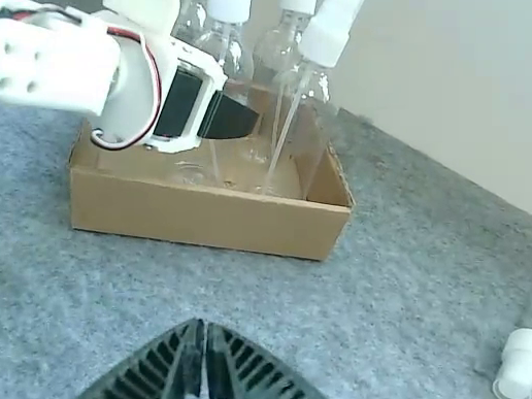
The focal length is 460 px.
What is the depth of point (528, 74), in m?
0.362
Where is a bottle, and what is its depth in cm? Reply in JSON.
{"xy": [302, 112], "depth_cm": 25.2}
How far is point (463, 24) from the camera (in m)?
0.379
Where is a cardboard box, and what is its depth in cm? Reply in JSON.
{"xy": [126, 194], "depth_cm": 23.9}
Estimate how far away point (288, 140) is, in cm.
26.6
